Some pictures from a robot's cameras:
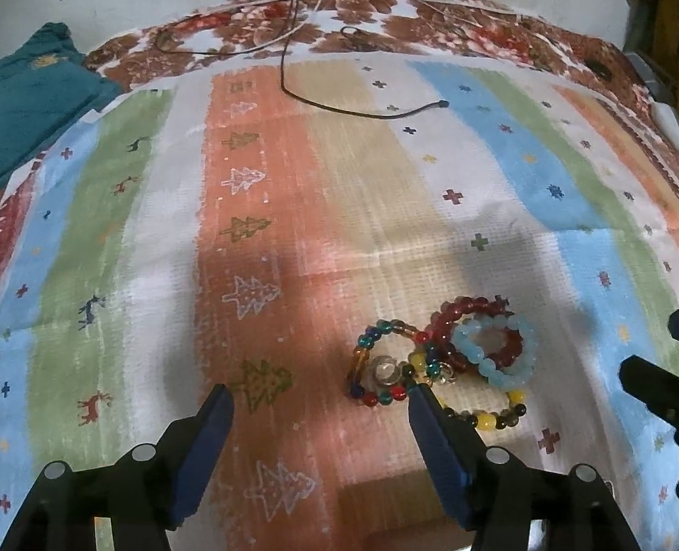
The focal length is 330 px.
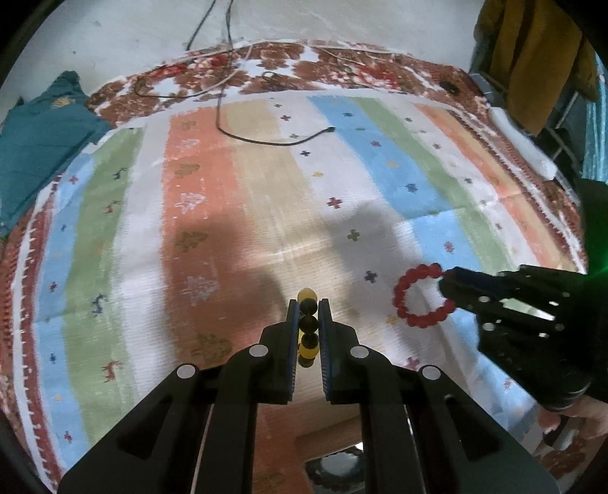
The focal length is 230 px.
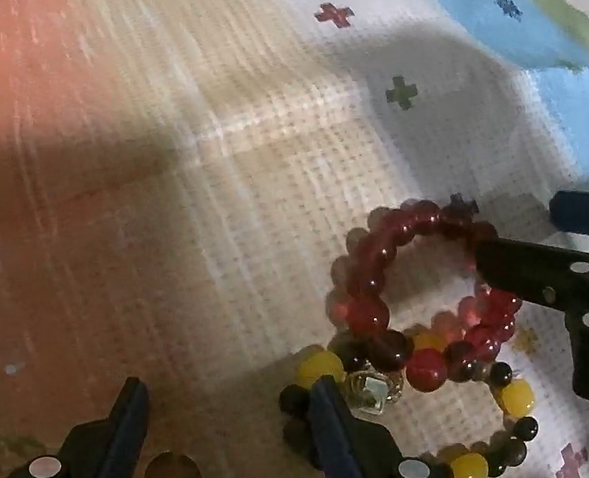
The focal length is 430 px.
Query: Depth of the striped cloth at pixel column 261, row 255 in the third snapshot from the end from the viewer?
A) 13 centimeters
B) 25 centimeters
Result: B
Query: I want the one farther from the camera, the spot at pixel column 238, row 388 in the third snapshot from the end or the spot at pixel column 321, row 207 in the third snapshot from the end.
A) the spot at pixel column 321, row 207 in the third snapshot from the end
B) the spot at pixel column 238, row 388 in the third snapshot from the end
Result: A
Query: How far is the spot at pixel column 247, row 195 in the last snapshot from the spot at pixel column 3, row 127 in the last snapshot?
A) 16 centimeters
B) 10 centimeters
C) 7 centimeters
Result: B
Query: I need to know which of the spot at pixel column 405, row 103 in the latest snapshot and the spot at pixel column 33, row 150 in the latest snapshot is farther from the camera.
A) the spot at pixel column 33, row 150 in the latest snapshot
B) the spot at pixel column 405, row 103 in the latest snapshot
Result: B
